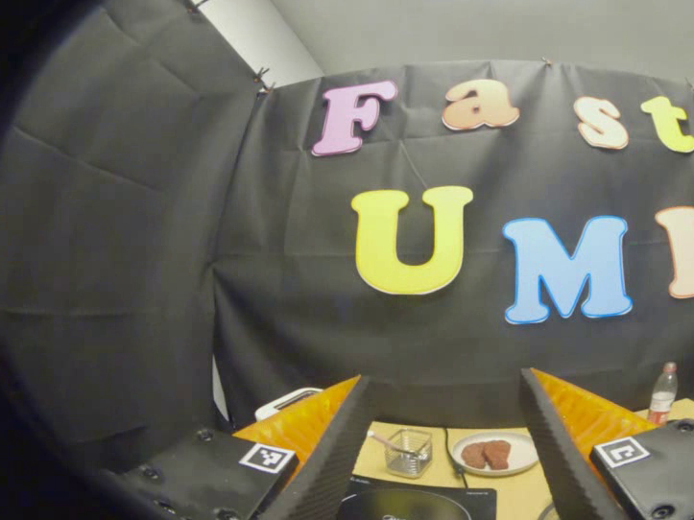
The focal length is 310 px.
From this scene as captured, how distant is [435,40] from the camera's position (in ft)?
6.248

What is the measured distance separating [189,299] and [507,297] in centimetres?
94.2

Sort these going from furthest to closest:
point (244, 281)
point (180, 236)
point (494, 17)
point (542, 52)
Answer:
point (542, 52) > point (494, 17) > point (244, 281) > point (180, 236)

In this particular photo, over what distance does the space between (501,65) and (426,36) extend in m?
1.633

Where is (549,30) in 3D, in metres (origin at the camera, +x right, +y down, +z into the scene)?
(1.408, -2.111, 1.351)

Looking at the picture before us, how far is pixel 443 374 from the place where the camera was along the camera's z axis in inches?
29.55

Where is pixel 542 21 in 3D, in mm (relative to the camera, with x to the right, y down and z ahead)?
(1307, -2133, 1290)

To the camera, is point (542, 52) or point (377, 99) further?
point (542, 52)

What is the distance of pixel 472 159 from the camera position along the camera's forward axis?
81.3cm

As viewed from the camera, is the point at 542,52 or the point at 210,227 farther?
the point at 542,52

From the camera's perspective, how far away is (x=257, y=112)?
1.207 meters

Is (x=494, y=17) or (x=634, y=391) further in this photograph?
(x=494, y=17)

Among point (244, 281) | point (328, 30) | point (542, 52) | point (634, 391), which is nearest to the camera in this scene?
point (634, 391)

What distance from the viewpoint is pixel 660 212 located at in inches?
20.74

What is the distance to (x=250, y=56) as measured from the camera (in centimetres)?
161.2

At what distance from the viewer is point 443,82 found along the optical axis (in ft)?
3.049

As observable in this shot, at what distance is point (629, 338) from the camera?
53.8 centimetres

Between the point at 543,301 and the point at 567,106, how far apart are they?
0.771 meters

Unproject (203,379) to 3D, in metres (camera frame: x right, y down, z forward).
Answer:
(-0.504, 0.434, 0.860)

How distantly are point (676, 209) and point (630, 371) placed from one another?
590mm

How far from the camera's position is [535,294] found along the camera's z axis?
682 mm

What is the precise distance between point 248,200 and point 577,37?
2.755 m

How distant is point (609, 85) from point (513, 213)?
799 millimetres
